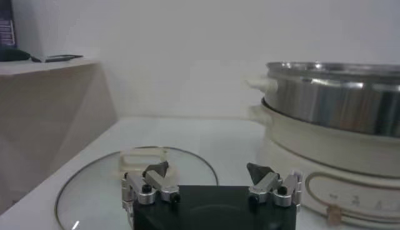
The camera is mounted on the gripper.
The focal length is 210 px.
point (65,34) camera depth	703 millimetres
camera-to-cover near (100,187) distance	392 millimetres
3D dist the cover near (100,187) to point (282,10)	693 millimetres
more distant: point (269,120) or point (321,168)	point (269,120)
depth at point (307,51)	667 millimetres
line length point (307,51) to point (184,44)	405 millimetres
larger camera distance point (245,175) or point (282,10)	point (282,10)
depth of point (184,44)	687 millimetres
